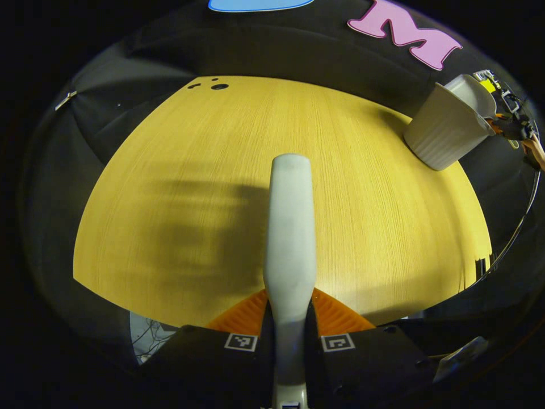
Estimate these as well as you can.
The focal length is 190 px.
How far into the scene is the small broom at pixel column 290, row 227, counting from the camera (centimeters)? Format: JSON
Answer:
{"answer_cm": 12.0}
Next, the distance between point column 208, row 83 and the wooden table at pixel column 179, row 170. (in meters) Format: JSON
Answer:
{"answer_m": 0.449}
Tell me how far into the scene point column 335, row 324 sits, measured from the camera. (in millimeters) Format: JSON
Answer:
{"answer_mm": 81}
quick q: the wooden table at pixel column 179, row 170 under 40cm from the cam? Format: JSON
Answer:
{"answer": true}
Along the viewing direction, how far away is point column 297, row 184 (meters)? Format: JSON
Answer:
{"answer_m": 0.138}
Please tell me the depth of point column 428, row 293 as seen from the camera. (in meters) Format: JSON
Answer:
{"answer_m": 0.184}
